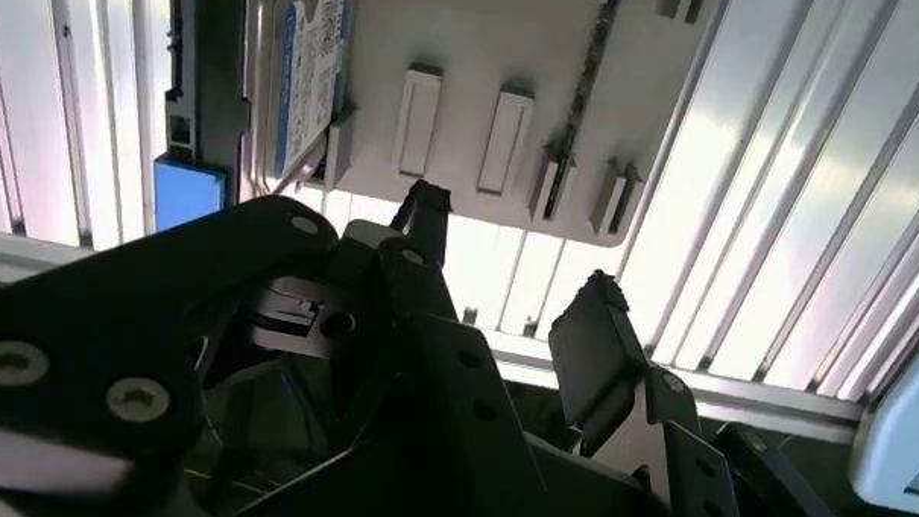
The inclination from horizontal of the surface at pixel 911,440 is 3 degrees.
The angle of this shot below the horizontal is 63 degrees.
